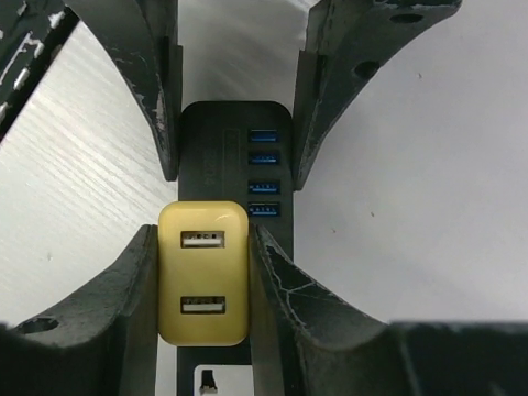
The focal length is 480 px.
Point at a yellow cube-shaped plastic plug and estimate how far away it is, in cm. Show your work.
Pixel: (204, 273)
Edge pixels: (203, 201), (203, 345)
Size in pixels = 345 - 201 = 144 px
True size ≈ 4.0 cm
Distance = focal length * true size / size in pixels = 480 * 4.0 / 144 = 13.3 cm
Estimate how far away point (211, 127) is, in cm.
20.2
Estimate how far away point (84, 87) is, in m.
0.235
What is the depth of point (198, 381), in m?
0.197
